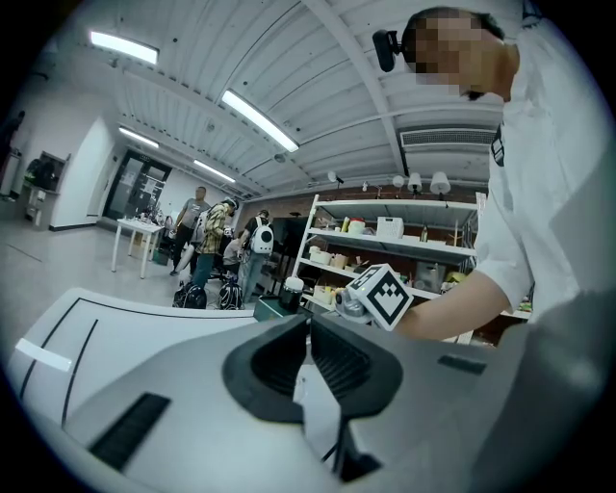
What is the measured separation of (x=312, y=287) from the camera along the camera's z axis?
202.1cm

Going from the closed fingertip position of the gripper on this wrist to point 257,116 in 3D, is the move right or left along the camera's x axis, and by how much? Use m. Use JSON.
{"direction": "left", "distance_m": 0.528}

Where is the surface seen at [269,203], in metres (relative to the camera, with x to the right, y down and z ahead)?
(-1.011, -1.133, 3.707)

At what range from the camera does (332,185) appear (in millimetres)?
2467

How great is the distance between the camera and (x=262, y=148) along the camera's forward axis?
1997 millimetres

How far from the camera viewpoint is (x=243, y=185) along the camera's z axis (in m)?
3.794

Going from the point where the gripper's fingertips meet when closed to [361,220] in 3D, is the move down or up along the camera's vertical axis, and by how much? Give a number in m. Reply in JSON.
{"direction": "up", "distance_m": 0.312}

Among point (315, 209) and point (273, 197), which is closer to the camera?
point (315, 209)

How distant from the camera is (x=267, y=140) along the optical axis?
1.986 meters

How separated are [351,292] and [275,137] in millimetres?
1900

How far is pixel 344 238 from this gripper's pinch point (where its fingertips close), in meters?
1.468

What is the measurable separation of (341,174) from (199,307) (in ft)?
9.247

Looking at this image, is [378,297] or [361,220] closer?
[378,297]

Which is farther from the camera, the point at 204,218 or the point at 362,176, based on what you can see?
the point at 362,176

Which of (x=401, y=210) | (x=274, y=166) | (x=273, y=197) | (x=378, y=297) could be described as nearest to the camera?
(x=378, y=297)

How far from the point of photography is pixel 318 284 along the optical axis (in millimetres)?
2057

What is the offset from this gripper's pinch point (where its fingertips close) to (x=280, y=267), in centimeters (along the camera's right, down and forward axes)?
(-45.1, 29.7, 227.6)

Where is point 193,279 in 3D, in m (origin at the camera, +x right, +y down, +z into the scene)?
(-1.311, 0.389, 1.415)

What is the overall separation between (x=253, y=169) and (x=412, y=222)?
10.639ft

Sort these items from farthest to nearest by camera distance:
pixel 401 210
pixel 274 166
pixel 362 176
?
pixel 274 166 > pixel 362 176 > pixel 401 210

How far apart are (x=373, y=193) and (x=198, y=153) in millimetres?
3691

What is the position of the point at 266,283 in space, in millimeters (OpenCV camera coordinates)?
(-818, 747, 2792)

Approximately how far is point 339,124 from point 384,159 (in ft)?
2.621

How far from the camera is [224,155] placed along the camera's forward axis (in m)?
2.624

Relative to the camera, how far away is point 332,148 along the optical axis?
1.880 m

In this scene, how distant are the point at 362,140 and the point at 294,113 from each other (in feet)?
3.031

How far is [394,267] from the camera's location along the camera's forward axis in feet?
4.874
